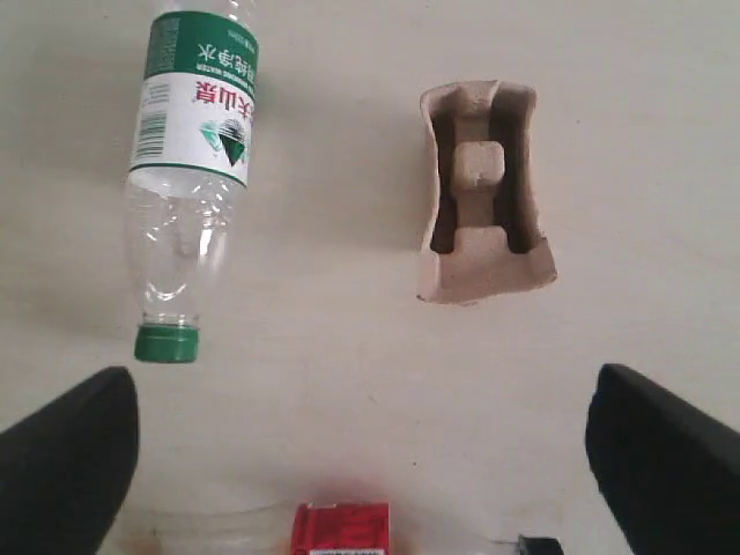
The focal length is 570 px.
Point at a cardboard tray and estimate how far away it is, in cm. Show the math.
Position in the image: (480, 197)
Endpoints: (487, 81), (487, 296)
Apparent size = 296 - 81 = 215 px
Actual size ≈ 11.7 cm
Distance from the camera = focal length · actual size / apparent size = 570 · 11.7 / 215 = 31.0 cm
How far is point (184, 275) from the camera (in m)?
0.316
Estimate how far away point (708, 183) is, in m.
0.342
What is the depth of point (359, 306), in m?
0.339
